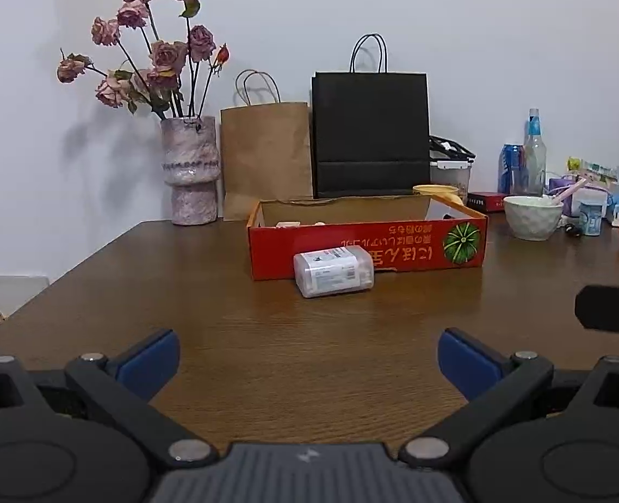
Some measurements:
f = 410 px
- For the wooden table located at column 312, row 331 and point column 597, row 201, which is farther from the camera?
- Point column 597, row 201
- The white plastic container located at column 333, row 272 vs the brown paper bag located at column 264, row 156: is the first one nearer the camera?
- Yes
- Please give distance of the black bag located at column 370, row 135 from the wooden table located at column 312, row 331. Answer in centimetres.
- 57.9 cm
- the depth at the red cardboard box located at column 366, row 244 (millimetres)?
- 518 mm
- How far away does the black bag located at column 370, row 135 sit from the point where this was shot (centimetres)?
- 84.7 cm
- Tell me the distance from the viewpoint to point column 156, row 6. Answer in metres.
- 0.834 m
